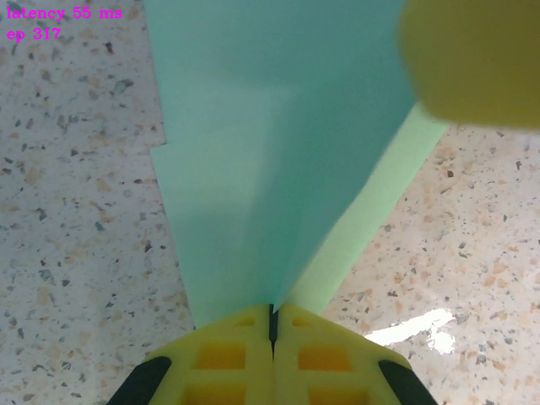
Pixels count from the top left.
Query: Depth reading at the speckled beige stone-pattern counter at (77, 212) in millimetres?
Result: Estimated at 96mm.
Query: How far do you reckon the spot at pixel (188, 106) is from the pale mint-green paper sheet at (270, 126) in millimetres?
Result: 25mm
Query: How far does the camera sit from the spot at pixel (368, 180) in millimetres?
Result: Close to 99mm.
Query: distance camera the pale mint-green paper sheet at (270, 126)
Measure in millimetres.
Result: About 98mm.
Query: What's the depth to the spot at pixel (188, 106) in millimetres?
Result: Maybe 98mm.
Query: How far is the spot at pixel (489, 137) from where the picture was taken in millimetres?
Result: The camera is 101mm from the spot at pixel (489, 137).
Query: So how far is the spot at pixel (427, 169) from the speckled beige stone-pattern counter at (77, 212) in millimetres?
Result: That's roughly 106mm.
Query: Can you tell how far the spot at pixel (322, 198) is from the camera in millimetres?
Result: Roughly 99mm.
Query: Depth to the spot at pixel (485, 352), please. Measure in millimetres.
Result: Its depth is about 100mm.
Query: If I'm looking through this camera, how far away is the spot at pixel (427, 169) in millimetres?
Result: 100mm, roughly.
